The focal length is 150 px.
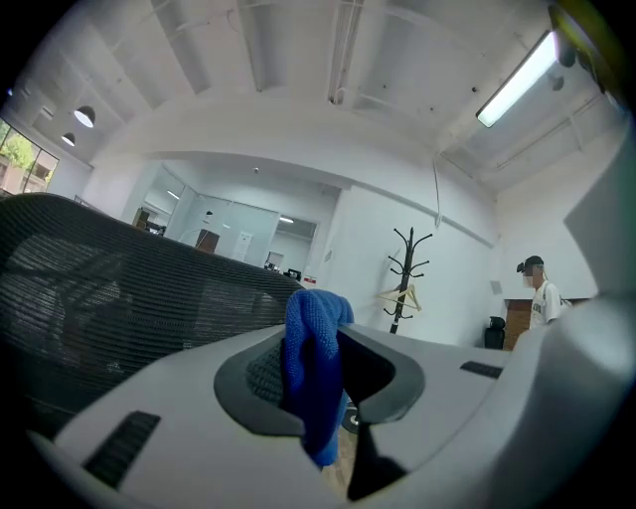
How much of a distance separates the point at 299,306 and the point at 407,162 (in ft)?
6.683

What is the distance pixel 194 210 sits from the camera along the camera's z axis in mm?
3168

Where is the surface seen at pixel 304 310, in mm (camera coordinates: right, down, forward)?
(-7, 36, 89)

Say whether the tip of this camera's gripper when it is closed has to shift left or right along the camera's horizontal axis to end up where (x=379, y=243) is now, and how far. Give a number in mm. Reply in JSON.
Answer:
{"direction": "right", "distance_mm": 563}

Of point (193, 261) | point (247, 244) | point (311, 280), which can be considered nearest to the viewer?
point (193, 261)

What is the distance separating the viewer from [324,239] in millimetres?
3182

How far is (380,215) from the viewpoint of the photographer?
4.436ft

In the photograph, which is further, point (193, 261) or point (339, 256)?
point (339, 256)

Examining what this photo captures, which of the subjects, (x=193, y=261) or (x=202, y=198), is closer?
(x=193, y=261)

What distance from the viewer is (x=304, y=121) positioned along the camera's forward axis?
4.778ft

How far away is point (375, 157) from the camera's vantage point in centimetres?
141.6

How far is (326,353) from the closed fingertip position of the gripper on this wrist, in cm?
3.1

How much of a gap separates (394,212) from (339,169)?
0.685 meters

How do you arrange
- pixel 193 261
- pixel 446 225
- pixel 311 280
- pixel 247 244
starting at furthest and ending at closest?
pixel 247 244 > pixel 311 280 > pixel 446 225 > pixel 193 261

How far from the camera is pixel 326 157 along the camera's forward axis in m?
1.376

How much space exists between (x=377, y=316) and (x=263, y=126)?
2358 mm

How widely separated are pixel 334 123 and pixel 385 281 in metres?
1.855

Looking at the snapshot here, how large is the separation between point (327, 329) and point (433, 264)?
67.76 inches

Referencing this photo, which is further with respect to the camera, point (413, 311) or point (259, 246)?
point (259, 246)

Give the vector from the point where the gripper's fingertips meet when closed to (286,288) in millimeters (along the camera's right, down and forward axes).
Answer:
(-40, -13, 48)

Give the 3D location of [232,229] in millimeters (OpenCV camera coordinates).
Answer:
(-1935, -516, 3174)

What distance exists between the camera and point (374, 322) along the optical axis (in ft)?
3.896

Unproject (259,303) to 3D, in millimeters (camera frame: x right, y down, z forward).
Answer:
(-55, 51, 136)

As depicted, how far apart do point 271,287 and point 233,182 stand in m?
4.066

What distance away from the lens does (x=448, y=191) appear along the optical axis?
1.431 meters

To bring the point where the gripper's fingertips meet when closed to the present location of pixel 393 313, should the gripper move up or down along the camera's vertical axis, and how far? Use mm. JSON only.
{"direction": "down", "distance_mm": 428}

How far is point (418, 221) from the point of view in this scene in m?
1.375
